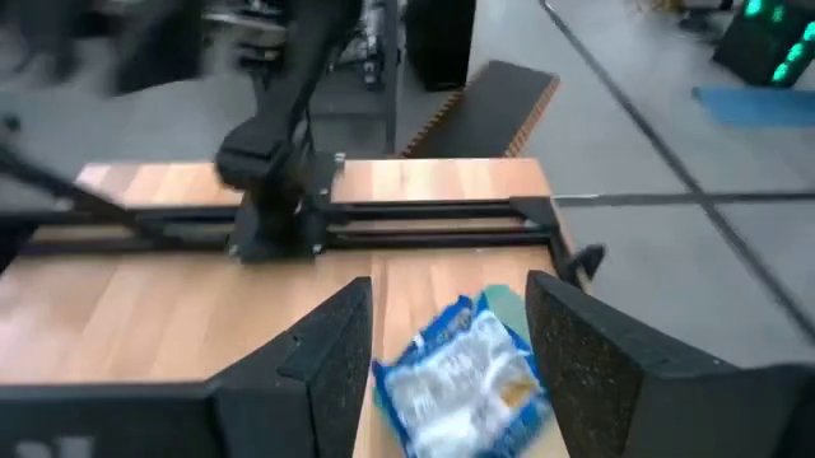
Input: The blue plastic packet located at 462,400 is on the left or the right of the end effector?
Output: right
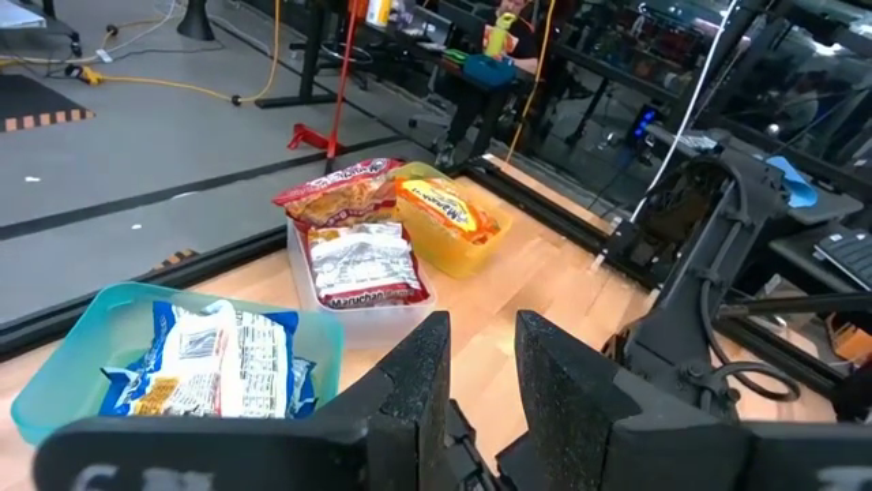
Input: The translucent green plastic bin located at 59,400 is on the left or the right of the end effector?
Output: left
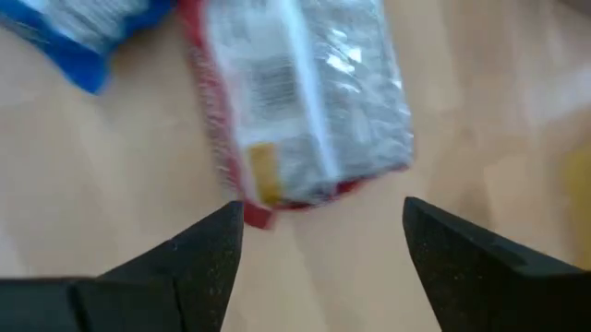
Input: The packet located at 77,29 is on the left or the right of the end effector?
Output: left
